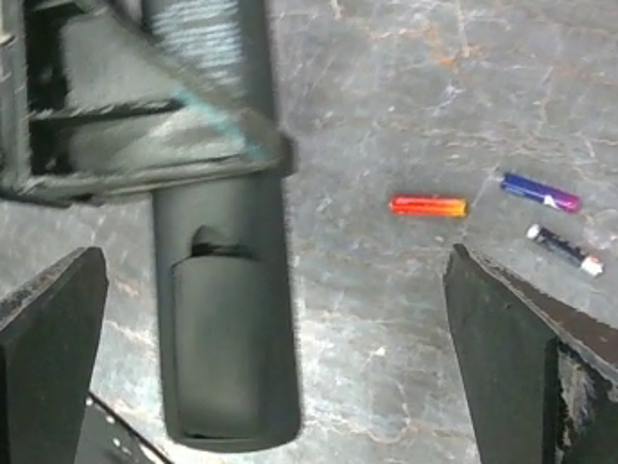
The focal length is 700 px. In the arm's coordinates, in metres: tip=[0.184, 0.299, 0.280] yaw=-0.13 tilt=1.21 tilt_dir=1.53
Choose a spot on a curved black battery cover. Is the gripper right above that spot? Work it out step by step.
Curved black battery cover: at (228, 366)
Spot straight below the gripper: (392, 355)
Offset right in the image ≈ -0.033 m
Offset up in the image ≈ -0.015 m
Image right, in the arm's axes = (cos(yaw), sin(yaw)) = (cos(-0.13), sin(-0.13)) = (0.992, -0.130)
Image up, in the arm's axes = (-sin(yaw), cos(yaw)) = (0.130, 0.992)
Move = offset right × image right + offset up × image up = -0.033 × (0.992, -0.130) + (-0.015) × (0.130, 0.992) = (-0.035, -0.011) m
Goal = tip + move = (0.184, 0.299) + (-0.035, -0.011) = (0.149, 0.288) m
Distance to move = √((-0.035)² + (-0.011)²) = 0.037 m
Lined up (within 0.02 m)? 0.037 ≥ 0.02, so no
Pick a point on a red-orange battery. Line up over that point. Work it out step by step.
Red-orange battery: at (403, 205)
Spot straight below the gripper: (392, 355)
Offset right in the image ≈ 0.012 m
Offset up in the image ≈ 0.086 m
Image right, in the arm's axes = (cos(yaw), sin(yaw)) = (cos(-0.13), sin(-0.13)) = (0.992, -0.130)
Image up, in the arm's axes = (-sin(yaw), cos(yaw)) = (0.130, 0.992)
Move = offset right × image right + offset up × image up = 0.012 × (0.992, -0.130) + 0.086 × (0.130, 0.992) = (0.023, 0.084) m
Goal = tip + move = (0.184, 0.299) + (0.023, 0.084) = (0.207, 0.383) m
Distance to move = √(0.023² + 0.084²) = 0.087 m
Lined up before moving (within 0.02 m)? 0.087 ≥ 0.02, so no
